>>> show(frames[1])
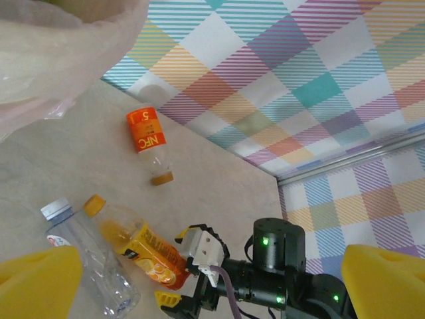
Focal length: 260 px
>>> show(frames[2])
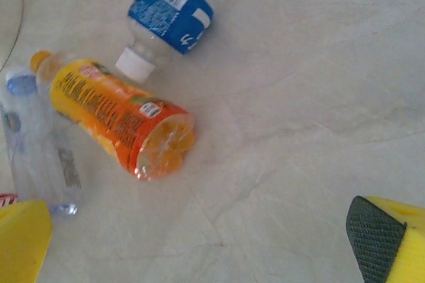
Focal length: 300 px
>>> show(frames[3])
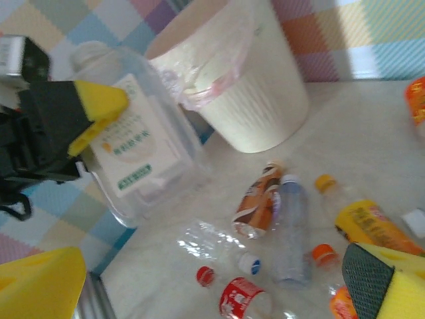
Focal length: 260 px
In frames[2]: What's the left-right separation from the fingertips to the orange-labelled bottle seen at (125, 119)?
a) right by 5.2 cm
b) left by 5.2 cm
b

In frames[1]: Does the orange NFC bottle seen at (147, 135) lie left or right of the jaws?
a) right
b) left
b

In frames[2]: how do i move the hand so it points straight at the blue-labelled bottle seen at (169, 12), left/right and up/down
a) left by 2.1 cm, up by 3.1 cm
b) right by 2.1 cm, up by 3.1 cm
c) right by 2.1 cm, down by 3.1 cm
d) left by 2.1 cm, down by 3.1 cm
a

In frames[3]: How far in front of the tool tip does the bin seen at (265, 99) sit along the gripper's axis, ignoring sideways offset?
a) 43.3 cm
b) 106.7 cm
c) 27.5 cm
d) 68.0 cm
a

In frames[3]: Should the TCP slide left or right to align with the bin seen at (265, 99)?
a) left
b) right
b

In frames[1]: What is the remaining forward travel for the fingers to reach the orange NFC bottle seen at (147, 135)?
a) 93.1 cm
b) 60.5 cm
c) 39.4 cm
c

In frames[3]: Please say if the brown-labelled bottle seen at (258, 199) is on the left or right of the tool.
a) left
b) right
b

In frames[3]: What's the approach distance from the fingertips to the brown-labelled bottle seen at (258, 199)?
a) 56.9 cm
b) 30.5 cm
b

